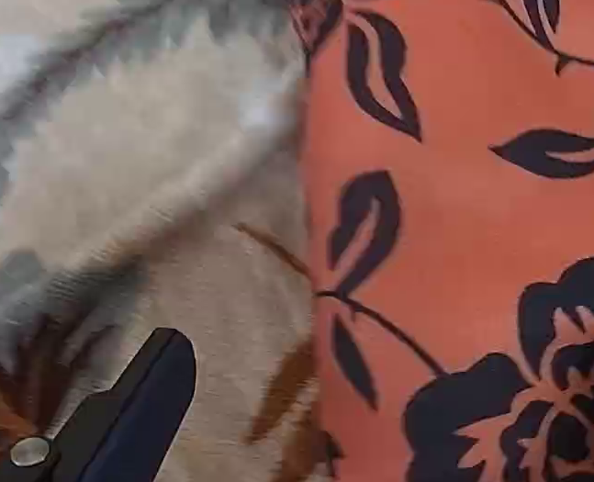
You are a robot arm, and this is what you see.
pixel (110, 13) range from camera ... 22.4 cm
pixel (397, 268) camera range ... 11.4 cm
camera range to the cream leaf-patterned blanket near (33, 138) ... 20.0 cm
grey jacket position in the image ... not in the image
